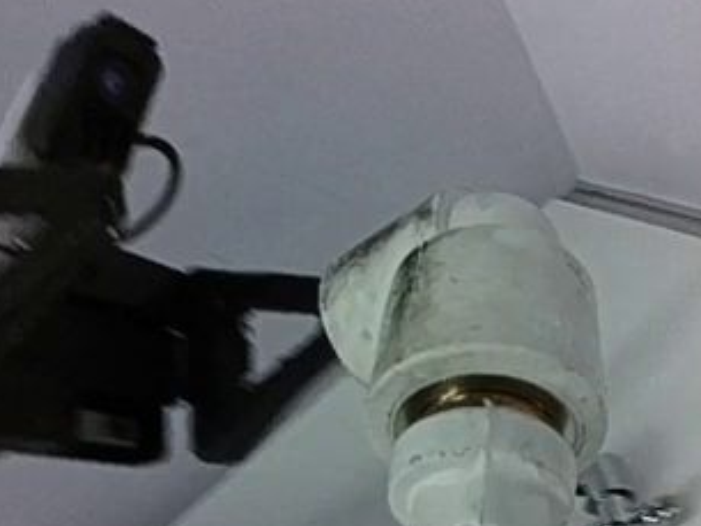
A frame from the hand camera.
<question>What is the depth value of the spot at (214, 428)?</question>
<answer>25.7cm.</answer>
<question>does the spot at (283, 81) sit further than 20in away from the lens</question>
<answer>Yes.</answer>
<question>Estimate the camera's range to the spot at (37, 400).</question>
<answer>22.0cm.</answer>
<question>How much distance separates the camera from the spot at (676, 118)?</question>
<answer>64.2cm.</answer>
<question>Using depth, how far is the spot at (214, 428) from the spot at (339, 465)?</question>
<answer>39.1cm.</answer>
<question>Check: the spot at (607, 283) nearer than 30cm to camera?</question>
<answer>No.</answer>
